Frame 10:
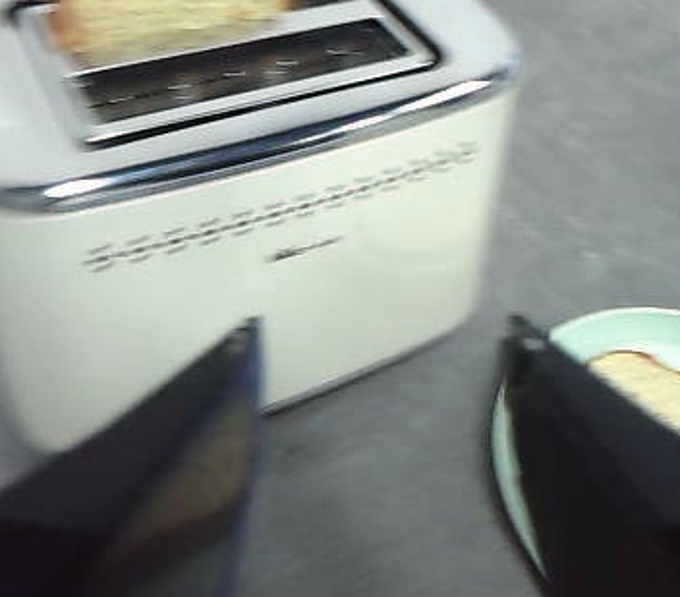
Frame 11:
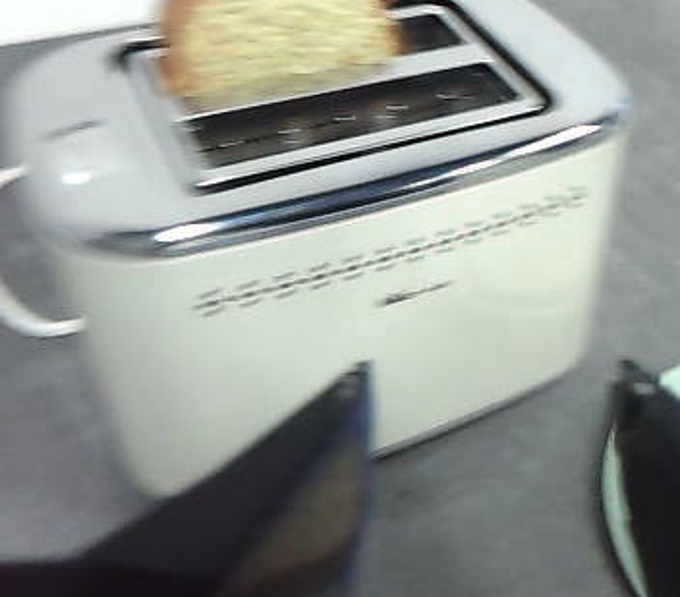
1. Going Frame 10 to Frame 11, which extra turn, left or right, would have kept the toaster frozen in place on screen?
Right
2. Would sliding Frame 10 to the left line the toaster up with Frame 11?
No
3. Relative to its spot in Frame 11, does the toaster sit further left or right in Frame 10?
Left
